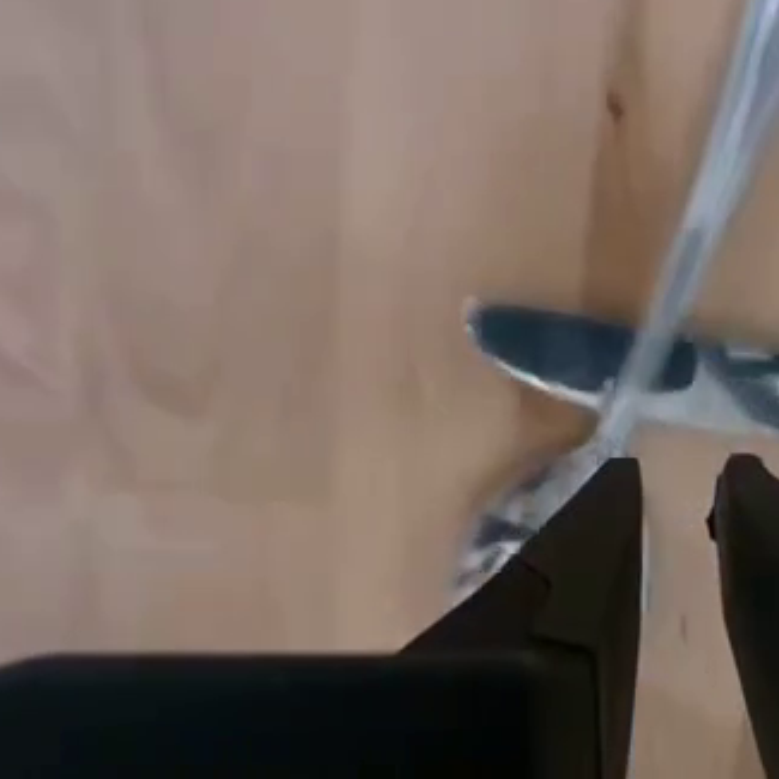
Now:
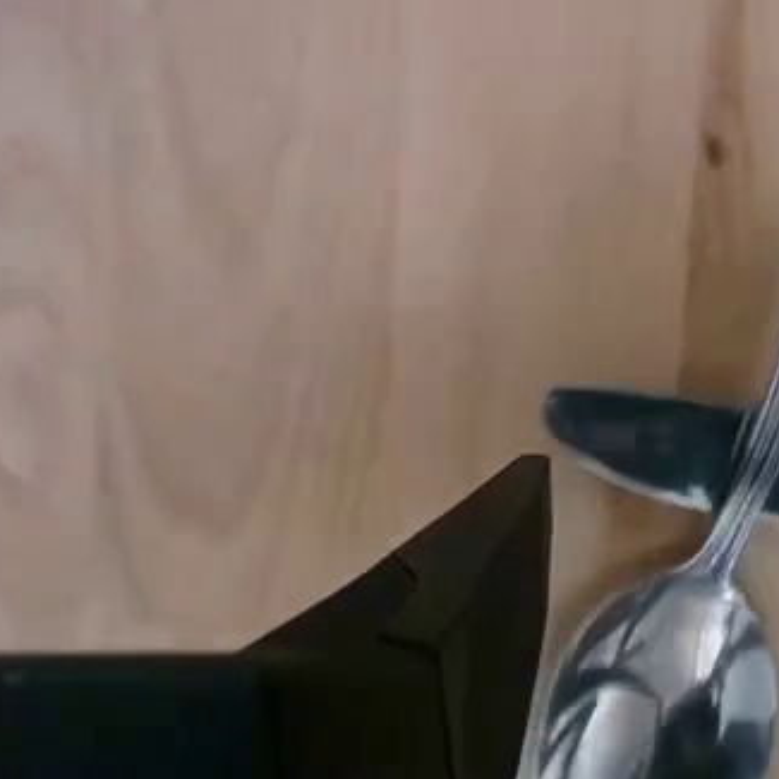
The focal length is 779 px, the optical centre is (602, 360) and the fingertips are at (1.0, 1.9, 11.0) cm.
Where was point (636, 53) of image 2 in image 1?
[553, 22]
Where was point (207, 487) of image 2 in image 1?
[177, 373]
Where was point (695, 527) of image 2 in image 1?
[587, 422]
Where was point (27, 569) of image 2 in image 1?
[24, 441]
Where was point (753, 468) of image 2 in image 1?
[639, 375]
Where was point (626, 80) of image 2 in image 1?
[540, 52]
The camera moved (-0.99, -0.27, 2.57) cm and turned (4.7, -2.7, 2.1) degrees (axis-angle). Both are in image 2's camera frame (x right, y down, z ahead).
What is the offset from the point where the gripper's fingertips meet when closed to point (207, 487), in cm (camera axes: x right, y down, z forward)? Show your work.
Match in image 1: (177, 373)
Lens distortion: small
Without the rotation = (177, 373) rotated by (-4.7, 2.7, -2.1) degrees = (223, 451)
Shift in y = 451 − 487 = -36 px
Pixels from centre = 451 − 360 = 91 px
Depth = (focal length × move down − pixels from centre × move ahead) / shift = (779 × (-0.27) − 91 × 2.57) / (-36) = (-210.33 − 233.87) / (-36) = -444.2 / (-36) = 12.3 cm
Right of the camera = (x − centre x) × depth / focal length = (207 − 602) × 12.3 / 779 = -6.2 cm
Down from the camera = (y − centre y) × depth / focal length = (487 − 360) × 12.3 / 779 = 2.0 cm
From the fingertips = (right, down, depth) − fingertips = (-6.2, 2.0, 12.3) − (1.0, 1.9, 11.0) = (-7.2, 0.1, 1.3) cm
Between the fingers? no
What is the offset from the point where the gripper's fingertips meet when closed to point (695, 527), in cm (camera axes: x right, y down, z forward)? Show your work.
Match in image 1: (587, 422)
Lens distortion: small
Without the rotation = (587, 422) rotated by (-4.7, 2.7, -2.1) degrees = (627, 487)
Shift in x = 627 − 695 = -68 px
Pixels from centre = 627 − 602 = 25 px
Depth = (focal length × move right − pixels from centre × move ahead) / shift = (779 × (-0.99) − 25 × 2.57) / (-68) = (-771.21 − 64.25) / (-68) = -835.46 / (-68) = 12.3 cm
Right of the camera = (x − centre x) × depth / focal length = (695 − 602) × 12.3 / 779 = 1.5 cm
Down from the camera = (y − centre y) × depth / focal length = (527 − 360) × 12.3 / 779 = 2.6 cm
From the fingertips = (right, down, depth) − fingertips = (1.5, 2.6, 12.3) − (1.0, 1.9, 11.0) = (0.5, 0.7, 1.3) cm
Between the fingers? maybe
